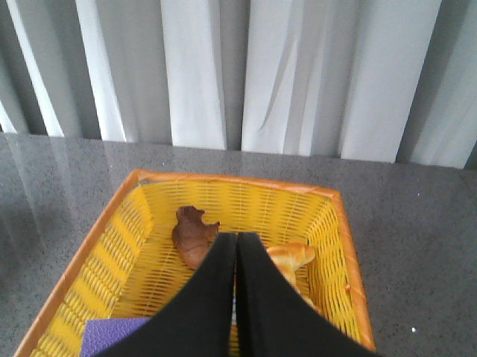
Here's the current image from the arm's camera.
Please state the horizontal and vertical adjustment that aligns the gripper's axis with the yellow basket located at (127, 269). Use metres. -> 0.133 left, then 0.192 down
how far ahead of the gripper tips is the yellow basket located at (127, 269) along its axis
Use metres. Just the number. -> 0.266
